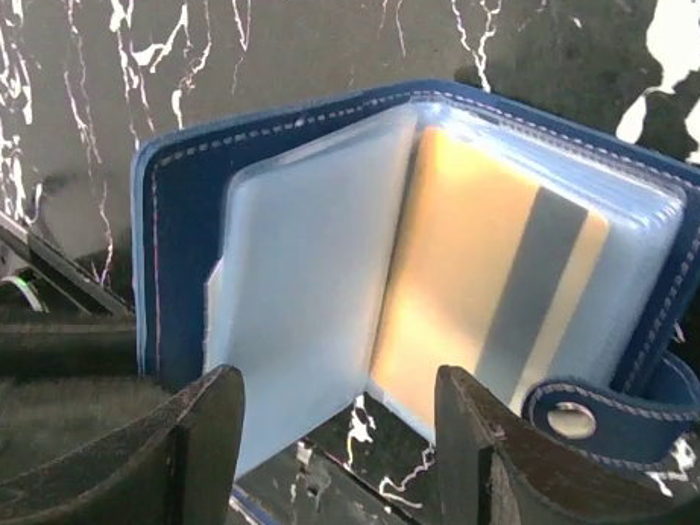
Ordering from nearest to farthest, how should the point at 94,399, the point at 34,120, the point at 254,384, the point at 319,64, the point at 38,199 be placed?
the point at 94,399, the point at 254,384, the point at 319,64, the point at 34,120, the point at 38,199

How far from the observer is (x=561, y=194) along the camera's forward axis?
0.465 ft

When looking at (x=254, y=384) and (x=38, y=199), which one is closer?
(x=254, y=384)

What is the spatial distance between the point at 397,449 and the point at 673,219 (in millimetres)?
132

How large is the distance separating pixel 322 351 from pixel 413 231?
0.131 ft

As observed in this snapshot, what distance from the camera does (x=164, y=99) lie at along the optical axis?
257 millimetres

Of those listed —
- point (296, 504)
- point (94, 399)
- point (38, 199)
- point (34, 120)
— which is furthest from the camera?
point (38, 199)

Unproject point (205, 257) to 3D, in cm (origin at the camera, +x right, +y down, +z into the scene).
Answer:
(-3.0, -0.1, 13.9)

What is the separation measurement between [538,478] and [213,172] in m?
0.085

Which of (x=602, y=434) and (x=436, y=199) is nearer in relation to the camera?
(x=602, y=434)

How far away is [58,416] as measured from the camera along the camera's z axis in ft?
0.433

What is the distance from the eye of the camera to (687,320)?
0.145 metres

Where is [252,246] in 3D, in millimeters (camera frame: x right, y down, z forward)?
(-20, -3, 139)

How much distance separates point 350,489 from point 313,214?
0.150m

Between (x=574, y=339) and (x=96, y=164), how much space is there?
242 mm

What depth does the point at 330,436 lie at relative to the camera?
0.252 m

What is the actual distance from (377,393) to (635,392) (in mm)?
79

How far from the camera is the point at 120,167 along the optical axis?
29.6 centimetres

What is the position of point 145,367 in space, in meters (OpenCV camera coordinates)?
(-0.045, 0.023, 0.143)

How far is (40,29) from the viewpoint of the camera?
0.308m

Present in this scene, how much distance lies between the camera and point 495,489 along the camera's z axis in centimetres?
7.8

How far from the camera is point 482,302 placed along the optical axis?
0.165 metres

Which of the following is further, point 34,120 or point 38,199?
point 38,199
